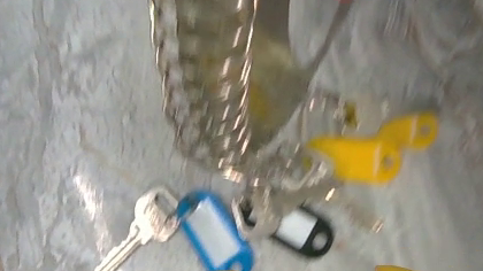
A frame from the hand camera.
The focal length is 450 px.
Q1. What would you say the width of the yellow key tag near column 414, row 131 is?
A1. 0.7 inches

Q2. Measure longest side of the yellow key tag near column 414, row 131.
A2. 1.2 inches

